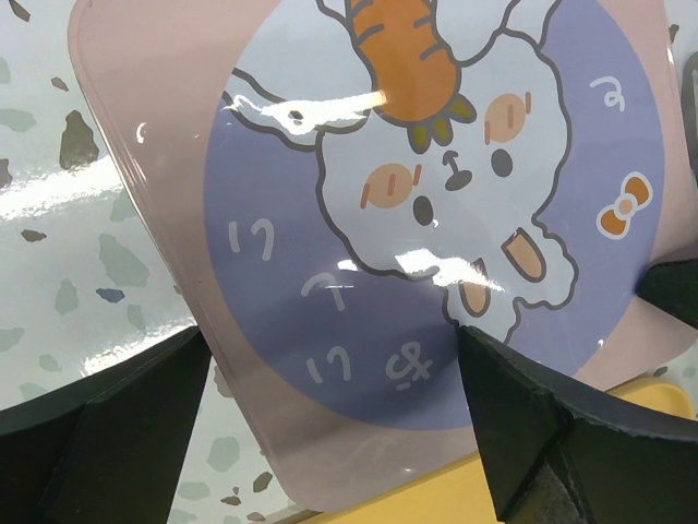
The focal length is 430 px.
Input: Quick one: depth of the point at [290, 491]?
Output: Somewhere near 5.9 inches.
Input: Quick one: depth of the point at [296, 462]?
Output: Somewhere near 5.7 inches.
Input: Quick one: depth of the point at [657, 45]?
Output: Somewhere near 5.6 inches.
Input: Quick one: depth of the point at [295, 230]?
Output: Somewhere near 5.1 inches.
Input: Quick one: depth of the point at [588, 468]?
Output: Somewhere near 2.7 inches.
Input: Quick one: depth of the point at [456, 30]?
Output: Somewhere near 5.1 inches.
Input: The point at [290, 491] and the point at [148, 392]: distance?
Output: Straight line: 2.9 inches.
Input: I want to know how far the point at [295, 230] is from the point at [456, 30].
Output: Close to 3.1 inches.
